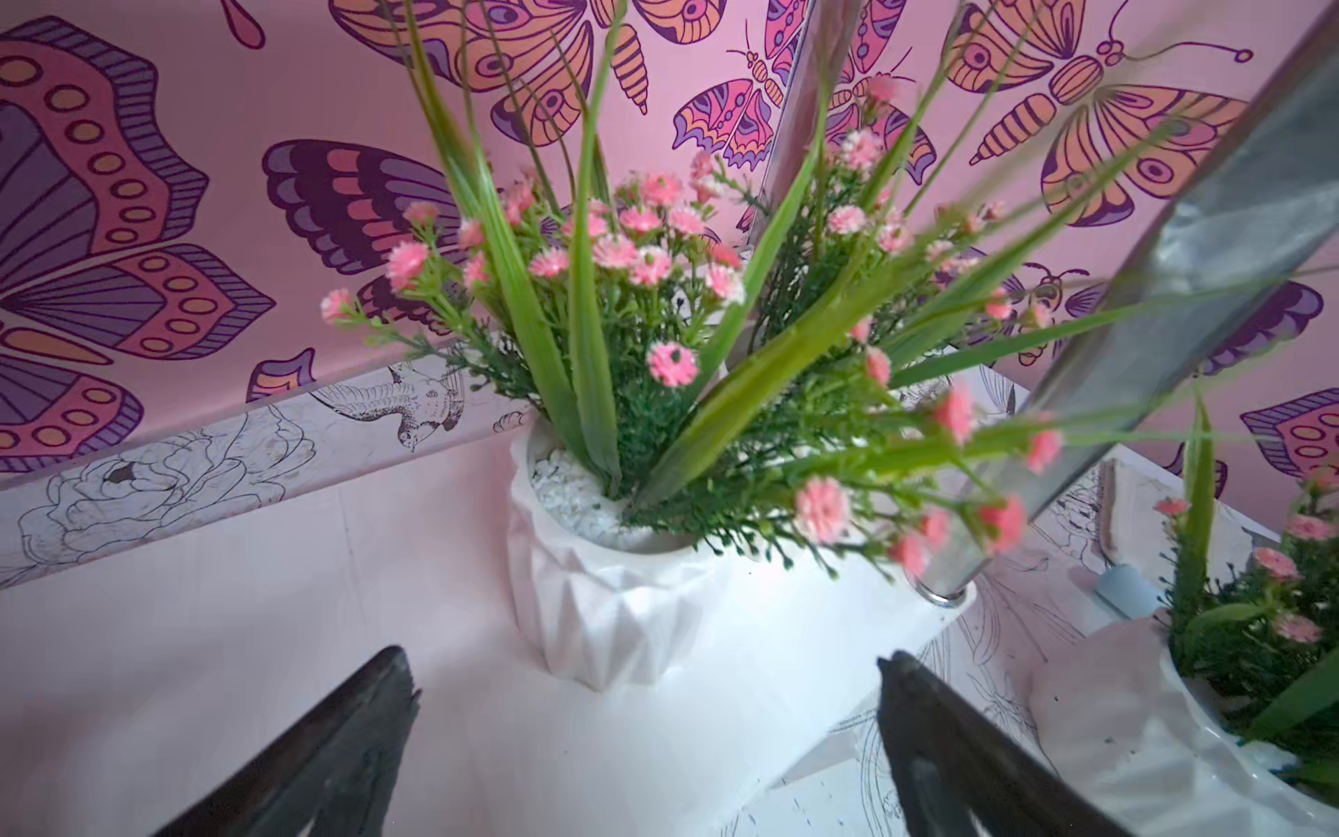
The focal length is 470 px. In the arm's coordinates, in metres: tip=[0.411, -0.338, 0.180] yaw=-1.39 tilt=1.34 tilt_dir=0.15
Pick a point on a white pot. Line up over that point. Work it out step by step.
White pot: pixel (1137, 745)
Going straight down, the gripper lands at: (610, 806)
Error right in the image ≈ 0.233 m
Error up in the image ≈ 0.029 m
Image right, in the arm's axes = (cos(yaw), sin(yaw)) = (cos(-1.39), sin(-1.39)) = (0.180, -0.984)
Image up, in the arm's axes = (-sin(yaw), cos(yaw)) = (0.984, 0.180)
Move = error right * image right + error up * image up = 0.233 * (0.180, -0.984) + 0.029 * (0.984, 0.180) = (0.070, -0.224) m
Target = tip + move = (0.411, -0.338) + (0.070, -0.224) = (0.481, -0.562) m
Distance to move = sqrt(0.070^2 + (-0.224)^2) = 0.235 m
Lined up already (within 0.02 m)? 0.235 >= 0.02, so no
